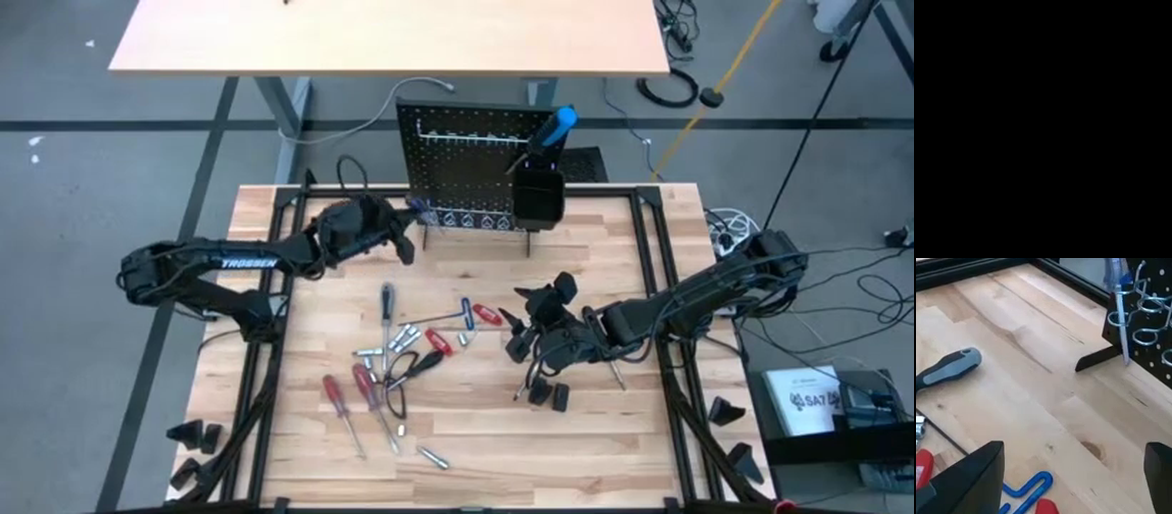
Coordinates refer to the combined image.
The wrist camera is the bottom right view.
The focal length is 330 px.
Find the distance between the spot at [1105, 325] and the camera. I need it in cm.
43.9 centimeters
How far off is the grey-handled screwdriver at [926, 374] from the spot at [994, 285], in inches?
11.0 inches
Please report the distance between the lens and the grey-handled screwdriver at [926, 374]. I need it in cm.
37.9 centimeters
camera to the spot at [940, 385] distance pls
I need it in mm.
396 millimeters
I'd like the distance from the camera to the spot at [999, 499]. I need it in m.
0.096 meters
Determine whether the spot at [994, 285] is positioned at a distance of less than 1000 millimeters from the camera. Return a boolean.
true
